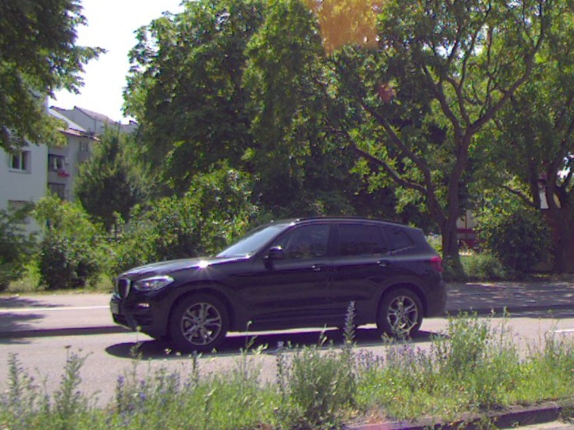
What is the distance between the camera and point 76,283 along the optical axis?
1711 cm

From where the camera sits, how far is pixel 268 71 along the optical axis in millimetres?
21452

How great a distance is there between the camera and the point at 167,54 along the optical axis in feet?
108

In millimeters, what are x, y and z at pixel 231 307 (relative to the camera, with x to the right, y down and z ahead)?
(-679, 1143, 10191)

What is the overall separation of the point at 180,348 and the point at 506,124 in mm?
14299

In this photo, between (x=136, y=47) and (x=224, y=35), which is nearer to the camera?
(x=224, y=35)

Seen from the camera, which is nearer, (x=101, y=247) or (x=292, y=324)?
(x=292, y=324)

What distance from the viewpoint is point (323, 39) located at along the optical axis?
20.3m

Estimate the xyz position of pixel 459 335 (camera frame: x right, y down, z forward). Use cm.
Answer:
(154, 103, 677)

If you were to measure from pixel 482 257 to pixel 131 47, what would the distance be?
2451 cm

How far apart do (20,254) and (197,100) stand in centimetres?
1486

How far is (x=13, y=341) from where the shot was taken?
10.4 m

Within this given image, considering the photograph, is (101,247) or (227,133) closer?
(101,247)

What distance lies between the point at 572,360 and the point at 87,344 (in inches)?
238

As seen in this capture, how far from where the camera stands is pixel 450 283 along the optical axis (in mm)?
11199

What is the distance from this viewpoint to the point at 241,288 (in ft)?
32.1

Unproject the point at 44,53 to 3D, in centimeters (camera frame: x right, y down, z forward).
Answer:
(-511, -335, 1760)

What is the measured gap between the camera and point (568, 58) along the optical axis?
65.3ft

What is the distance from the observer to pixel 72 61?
17355mm

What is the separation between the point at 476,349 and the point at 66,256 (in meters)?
13.7

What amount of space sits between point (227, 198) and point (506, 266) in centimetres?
798

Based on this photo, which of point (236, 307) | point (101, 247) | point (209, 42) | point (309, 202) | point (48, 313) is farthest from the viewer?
point (209, 42)

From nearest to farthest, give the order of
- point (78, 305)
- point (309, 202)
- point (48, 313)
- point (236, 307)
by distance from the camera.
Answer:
point (236, 307), point (48, 313), point (78, 305), point (309, 202)
